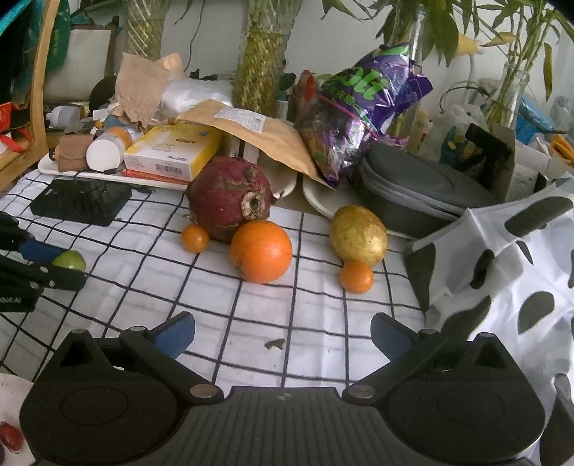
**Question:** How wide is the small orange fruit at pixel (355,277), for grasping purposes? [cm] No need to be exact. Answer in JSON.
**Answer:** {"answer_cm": 3}

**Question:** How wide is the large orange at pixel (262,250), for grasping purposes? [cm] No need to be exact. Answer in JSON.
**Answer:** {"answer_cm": 5}

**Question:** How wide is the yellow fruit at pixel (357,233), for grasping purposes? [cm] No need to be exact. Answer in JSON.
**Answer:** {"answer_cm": 6}

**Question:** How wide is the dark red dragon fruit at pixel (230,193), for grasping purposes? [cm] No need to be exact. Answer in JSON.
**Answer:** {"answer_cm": 8}

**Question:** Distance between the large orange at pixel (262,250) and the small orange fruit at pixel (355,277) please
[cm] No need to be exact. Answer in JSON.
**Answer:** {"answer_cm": 9}

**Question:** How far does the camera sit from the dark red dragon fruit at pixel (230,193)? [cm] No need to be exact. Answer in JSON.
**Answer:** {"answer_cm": 21}

